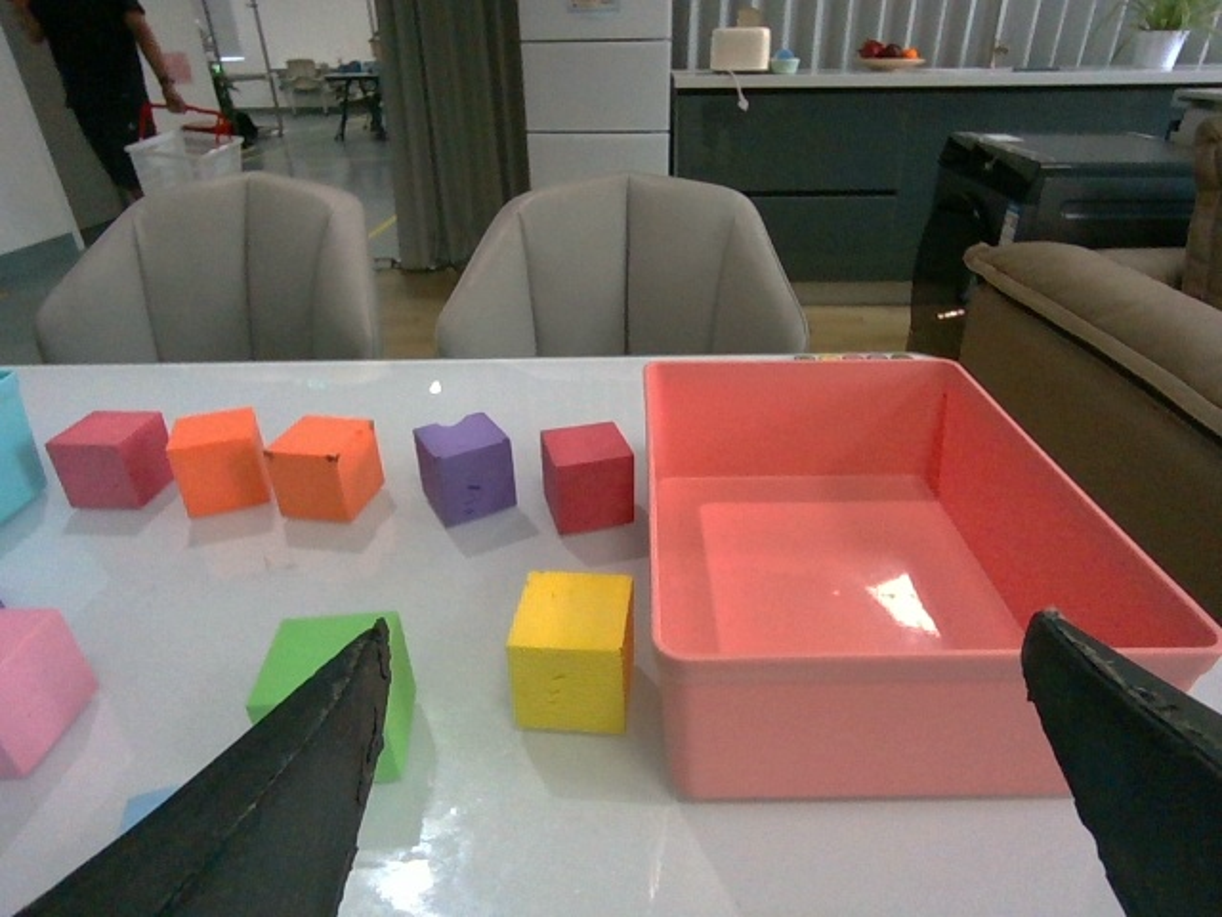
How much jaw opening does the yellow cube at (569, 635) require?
2.5 inches
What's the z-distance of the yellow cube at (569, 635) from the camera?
15.4 inches
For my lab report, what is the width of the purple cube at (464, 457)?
2.8 inches
